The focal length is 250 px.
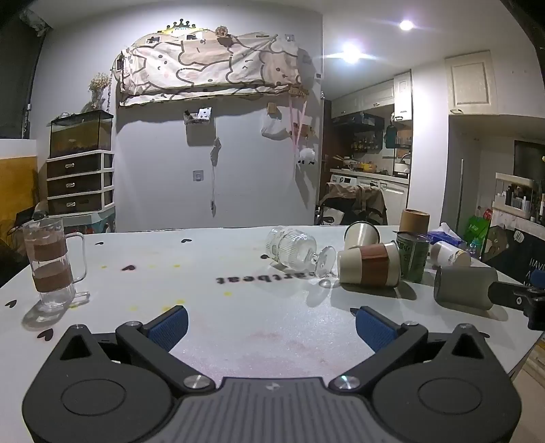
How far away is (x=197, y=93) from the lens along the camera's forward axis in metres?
1.05

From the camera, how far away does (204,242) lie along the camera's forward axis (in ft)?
2.01

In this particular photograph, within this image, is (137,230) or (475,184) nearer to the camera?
(137,230)

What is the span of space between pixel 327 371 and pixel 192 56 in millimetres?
1418

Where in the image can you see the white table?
(238, 307)

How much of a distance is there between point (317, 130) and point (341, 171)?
199.2 cm

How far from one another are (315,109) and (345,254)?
3.756 feet

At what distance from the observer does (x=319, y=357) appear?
0.26 meters

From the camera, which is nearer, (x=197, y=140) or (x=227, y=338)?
(x=227, y=338)

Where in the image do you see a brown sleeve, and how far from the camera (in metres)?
[370,268], 0.391 metres

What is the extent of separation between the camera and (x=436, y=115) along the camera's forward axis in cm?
147.4

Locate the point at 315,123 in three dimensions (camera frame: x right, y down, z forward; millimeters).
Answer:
(239, -691, 1269)

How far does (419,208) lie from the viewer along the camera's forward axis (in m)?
1.84

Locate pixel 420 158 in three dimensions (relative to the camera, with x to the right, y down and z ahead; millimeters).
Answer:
(1240, -753, 1763)

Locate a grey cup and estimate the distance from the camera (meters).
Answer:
(464,287), 0.331 meters

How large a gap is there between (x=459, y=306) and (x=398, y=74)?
8.011ft

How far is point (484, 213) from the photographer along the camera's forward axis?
1568mm

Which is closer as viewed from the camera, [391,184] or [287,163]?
[287,163]

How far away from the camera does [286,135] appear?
4.134ft

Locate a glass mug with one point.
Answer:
(50, 263)

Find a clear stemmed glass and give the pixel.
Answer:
(296,251)

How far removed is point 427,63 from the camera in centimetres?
137.3
